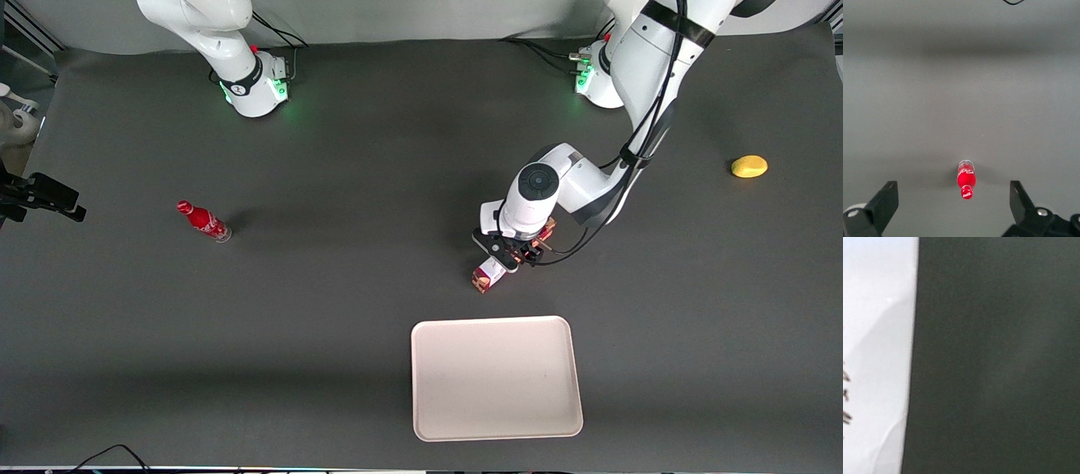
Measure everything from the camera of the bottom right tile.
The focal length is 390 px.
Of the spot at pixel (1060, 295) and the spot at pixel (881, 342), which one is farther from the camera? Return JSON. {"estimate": "spot at pixel (1060, 295)"}
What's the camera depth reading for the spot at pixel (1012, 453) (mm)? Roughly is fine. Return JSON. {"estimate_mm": 170}
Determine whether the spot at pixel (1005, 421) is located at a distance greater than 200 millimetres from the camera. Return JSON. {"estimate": false}
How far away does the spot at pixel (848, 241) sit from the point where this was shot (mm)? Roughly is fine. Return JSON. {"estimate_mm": 76}
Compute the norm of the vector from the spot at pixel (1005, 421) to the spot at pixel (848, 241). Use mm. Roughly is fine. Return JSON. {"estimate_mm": 114}
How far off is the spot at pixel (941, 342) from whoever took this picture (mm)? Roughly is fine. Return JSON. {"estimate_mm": 164}
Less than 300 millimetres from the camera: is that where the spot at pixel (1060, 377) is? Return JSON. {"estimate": true}
